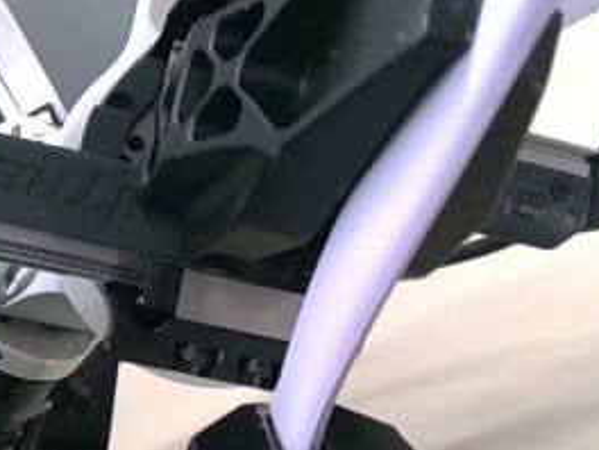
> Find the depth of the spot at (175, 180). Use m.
0.112 m.
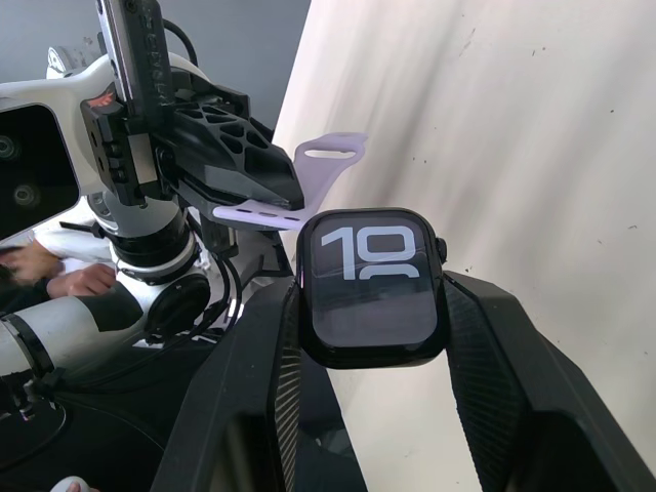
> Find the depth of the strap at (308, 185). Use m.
0.128 m.
